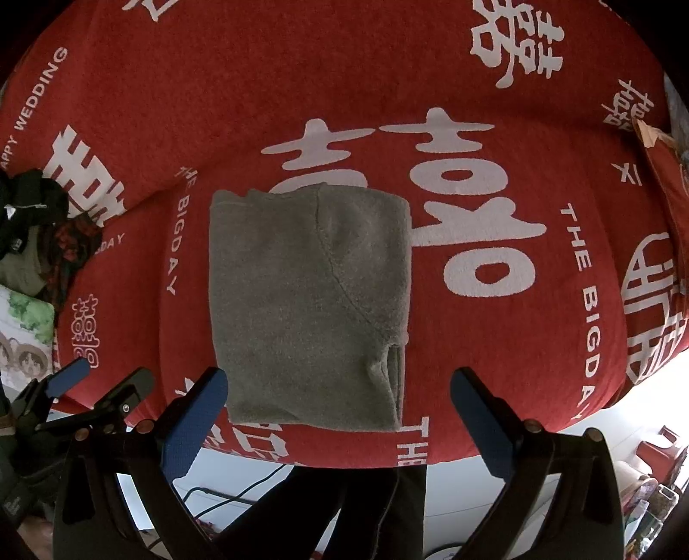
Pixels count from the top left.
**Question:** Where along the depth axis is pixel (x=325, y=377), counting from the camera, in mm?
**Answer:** Depth: 263 mm.

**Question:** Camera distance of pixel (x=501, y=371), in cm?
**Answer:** Roughly 26 cm.

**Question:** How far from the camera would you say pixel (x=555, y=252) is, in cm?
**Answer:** Roughly 26 cm.

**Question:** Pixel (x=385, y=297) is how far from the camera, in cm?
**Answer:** Roughly 25 cm.

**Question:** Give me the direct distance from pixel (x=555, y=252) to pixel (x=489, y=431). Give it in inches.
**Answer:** It's about 13 in.

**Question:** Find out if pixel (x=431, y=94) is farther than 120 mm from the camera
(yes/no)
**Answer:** Yes

